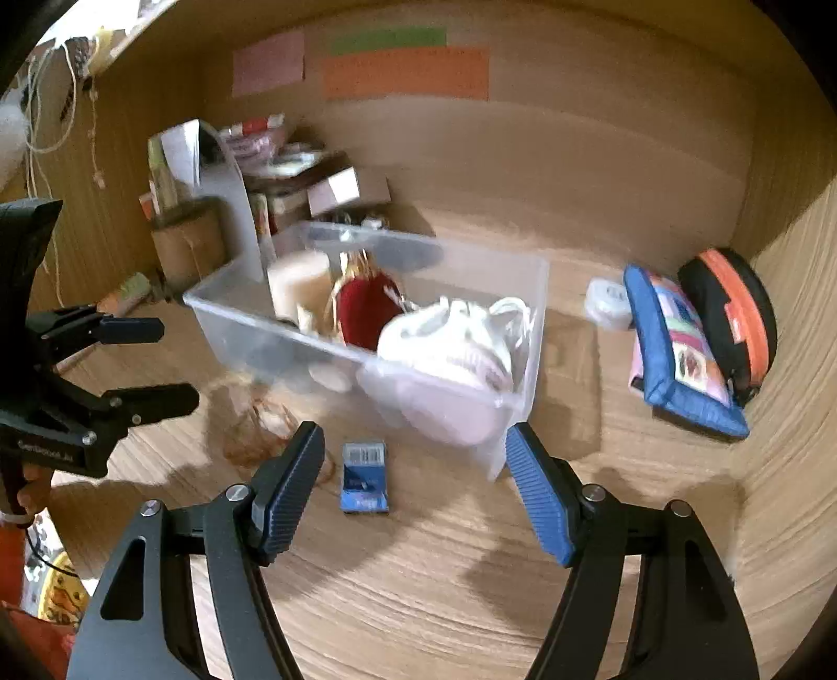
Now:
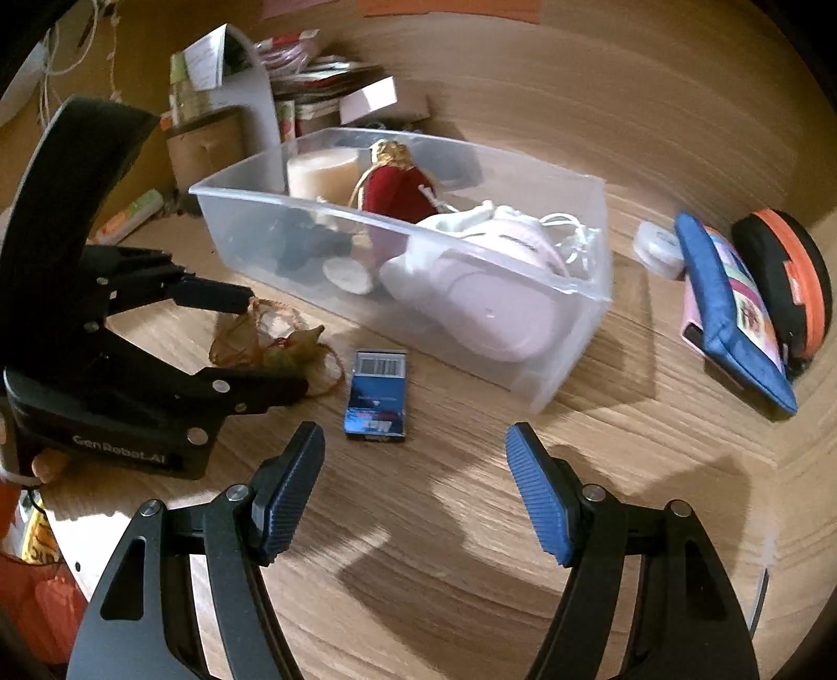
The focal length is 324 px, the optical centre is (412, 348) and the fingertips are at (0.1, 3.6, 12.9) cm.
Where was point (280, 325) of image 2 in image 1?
[277, 422]
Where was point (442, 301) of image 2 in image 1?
[408, 402]
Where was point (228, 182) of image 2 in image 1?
[217, 291]
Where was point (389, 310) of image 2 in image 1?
[366, 407]
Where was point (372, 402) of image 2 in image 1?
[361, 484]
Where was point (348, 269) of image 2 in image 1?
[329, 372]
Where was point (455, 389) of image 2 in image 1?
[426, 468]
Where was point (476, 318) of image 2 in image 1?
[435, 416]
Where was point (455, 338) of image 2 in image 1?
[421, 431]
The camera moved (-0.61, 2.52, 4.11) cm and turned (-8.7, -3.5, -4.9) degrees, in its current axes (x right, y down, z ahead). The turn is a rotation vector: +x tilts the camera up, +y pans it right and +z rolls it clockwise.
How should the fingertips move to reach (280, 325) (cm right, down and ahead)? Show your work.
Match in image 1: (277, 422)
Lens distortion: too large to triangulate
Estimated depth ≈ 18.5 cm
Right of the camera ≈ -8.1 cm
Down from the camera ≈ -1.4 cm
Offset = (right, down, depth) − fingertips = (-8.1, -1.4, 18.5) − (0.1, 3.6, 12.9) = (-8.2, -5.0, 5.6) cm
Between the fingers? no
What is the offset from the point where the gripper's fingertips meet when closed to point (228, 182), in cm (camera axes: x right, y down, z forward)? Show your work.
Match in image 1: (217, 291)
Lens distortion: too large to triangulate
Estimated depth ≈ 19.2 cm
Right of the camera ≈ -13.9 cm
Down from the camera ≈ -12.6 cm
Offset = (right, down, depth) − fingertips = (-13.9, -12.6, 19.2) − (0.1, 3.6, 12.9) = (-14.0, -16.2, 6.3) cm
Between the fingers? no
